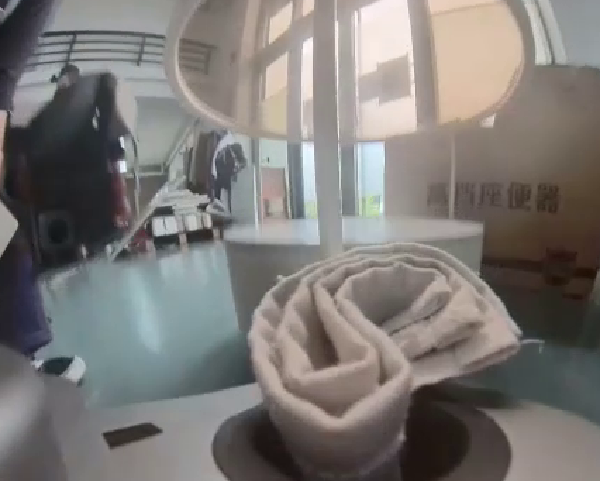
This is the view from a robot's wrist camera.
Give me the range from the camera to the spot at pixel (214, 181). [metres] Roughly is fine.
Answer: 2.8m.
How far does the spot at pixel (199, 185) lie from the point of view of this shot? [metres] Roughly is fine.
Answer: 3.1m.
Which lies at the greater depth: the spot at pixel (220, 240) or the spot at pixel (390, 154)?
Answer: The spot at pixel (220, 240).
